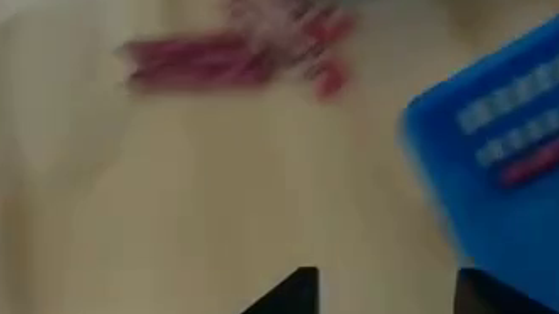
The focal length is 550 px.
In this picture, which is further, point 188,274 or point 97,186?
point 97,186

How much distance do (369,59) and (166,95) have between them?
0.11 m

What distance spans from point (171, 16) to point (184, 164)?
0.306 ft

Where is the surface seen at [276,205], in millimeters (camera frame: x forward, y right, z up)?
(243, -1, -22)

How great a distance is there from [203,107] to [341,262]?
11.4cm

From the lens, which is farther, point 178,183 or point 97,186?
point 97,186

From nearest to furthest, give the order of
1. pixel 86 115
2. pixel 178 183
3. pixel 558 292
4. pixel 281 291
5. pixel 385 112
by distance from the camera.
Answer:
pixel 281 291 < pixel 558 292 < pixel 385 112 < pixel 178 183 < pixel 86 115

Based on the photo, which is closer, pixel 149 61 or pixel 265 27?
pixel 265 27

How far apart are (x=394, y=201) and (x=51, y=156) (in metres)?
0.21

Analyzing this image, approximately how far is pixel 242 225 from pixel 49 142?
149 mm

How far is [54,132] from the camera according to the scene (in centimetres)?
33.6

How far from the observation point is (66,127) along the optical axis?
33.2 cm

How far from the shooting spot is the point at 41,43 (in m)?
0.37

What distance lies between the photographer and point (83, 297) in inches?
11.03

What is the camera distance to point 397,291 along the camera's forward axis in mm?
202

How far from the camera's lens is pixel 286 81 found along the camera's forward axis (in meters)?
0.26

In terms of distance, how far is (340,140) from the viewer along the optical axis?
0.24 meters

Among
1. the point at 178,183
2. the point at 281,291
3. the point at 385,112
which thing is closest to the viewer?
the point at 281,291

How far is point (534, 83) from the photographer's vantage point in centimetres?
16.2

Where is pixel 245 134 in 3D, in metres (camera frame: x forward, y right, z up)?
(0.265, -0.015, 0.010)

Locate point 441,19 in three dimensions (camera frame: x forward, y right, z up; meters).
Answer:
(0.233, 0.070, 0.059)

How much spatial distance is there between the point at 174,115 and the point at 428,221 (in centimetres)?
14.8

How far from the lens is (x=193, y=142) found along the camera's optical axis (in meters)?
0.28
